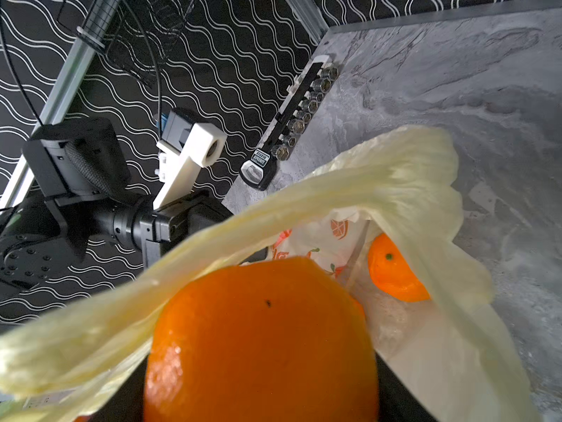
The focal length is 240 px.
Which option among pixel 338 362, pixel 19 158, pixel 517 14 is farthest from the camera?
pixel 19 158

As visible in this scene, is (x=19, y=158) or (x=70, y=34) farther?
(x=19, y=158)

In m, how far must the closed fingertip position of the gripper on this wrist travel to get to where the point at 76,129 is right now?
0.226

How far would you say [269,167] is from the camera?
0.534 metres

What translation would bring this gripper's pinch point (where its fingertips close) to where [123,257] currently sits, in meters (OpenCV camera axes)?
(-0.434, 0.073, 0.530)

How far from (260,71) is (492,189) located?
556 millimetres

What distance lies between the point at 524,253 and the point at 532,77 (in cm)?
19.3

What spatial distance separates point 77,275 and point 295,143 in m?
0.639

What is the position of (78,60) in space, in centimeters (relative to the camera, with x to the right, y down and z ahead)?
(-37.2, -25.7, 39.7)

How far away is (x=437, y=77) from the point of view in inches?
14.38

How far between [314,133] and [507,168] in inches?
11.86

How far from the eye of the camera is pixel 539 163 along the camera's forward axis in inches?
10.35

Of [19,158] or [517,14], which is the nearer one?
[517,14]

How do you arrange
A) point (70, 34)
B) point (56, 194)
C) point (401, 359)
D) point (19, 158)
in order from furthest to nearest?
1. point (19, 158)
2. point (70, 34)
3. point (401, 359)
4. point (56, 194)

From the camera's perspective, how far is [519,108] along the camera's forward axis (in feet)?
0.948

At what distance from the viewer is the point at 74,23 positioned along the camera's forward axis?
0.388 m

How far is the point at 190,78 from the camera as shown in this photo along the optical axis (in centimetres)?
53.6

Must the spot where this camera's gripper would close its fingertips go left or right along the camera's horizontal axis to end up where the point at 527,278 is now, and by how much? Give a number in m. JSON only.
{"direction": "right", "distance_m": 0.236}

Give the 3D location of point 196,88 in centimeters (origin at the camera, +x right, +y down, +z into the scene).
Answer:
(-20.6, -27.7, 55.3)

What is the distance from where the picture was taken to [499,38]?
0.329 metres

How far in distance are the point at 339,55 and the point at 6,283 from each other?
0.638 m

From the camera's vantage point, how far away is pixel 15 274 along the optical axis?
0.201 metres

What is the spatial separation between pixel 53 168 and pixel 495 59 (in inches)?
20.03

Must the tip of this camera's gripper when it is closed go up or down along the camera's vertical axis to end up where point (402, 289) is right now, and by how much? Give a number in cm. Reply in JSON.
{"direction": "down", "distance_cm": 2.7}

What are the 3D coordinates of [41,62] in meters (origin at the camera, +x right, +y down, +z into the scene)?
(-0.431, -0.249, 0.384)

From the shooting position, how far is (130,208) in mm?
226

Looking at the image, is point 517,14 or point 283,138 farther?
point 283,138
